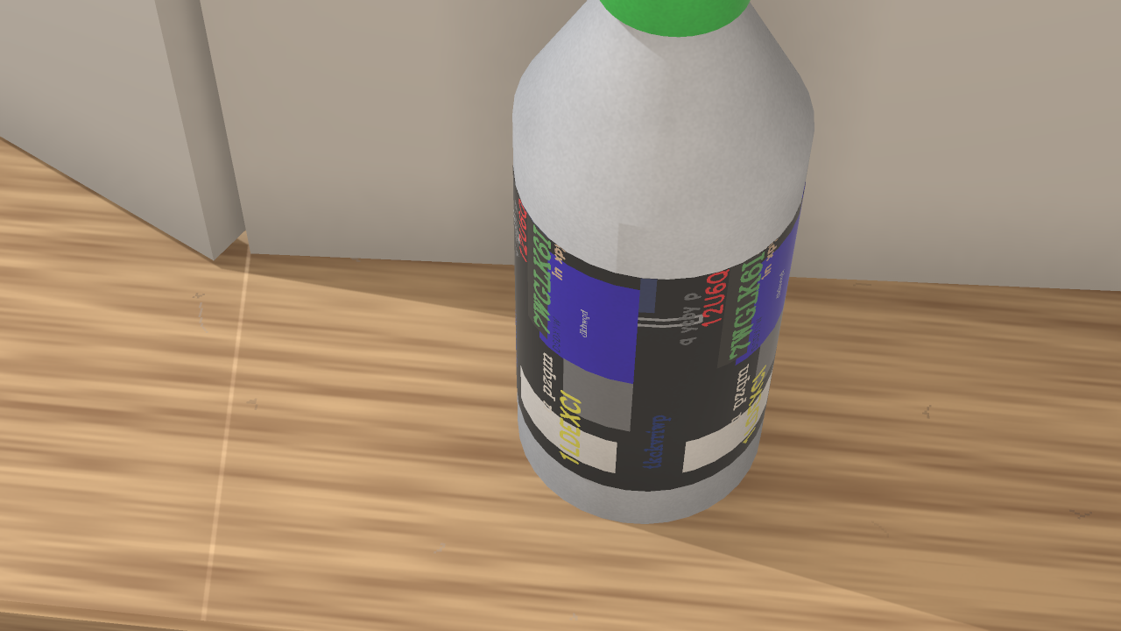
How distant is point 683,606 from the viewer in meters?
0.42

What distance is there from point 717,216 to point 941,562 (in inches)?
5.04

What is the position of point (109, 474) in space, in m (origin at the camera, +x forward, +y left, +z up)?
(0.442, 0.111, -0.039)

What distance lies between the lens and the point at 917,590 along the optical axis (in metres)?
0.42

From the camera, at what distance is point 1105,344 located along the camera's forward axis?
469 millimetres

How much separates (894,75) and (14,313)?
9.23 inches

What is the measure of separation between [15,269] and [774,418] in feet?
0.67

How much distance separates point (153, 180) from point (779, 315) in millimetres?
173

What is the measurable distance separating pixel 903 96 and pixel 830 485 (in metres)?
0.10

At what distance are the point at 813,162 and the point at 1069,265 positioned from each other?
0.08 metres

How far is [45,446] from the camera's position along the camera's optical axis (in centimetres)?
44.7

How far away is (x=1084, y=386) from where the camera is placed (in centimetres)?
46.1

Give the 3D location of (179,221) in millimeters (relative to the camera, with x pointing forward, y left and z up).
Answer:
(475, 101, 25)

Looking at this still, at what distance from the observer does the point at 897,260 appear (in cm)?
47.4

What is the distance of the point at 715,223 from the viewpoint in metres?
0.35

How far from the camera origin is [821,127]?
1.430 feet

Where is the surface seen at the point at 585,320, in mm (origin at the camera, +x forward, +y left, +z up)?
(377, -5, -1)

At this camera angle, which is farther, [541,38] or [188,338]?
[188,338]

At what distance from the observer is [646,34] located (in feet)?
1.09

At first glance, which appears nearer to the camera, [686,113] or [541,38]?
[686,113]

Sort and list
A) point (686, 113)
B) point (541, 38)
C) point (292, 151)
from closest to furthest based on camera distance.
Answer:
point (686, 113)
point (541, 38)
point (292, 151)

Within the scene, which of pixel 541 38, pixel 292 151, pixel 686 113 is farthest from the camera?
pixel 292 151
